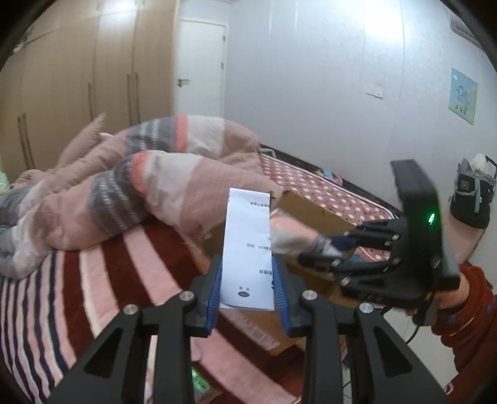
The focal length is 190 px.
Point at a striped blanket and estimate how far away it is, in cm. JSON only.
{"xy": [230, 362], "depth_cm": 22.9}
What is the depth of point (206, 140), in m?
0.616
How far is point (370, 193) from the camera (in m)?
1.672
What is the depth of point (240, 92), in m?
2.415
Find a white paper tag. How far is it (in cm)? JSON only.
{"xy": [247, 260], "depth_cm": 11.7}
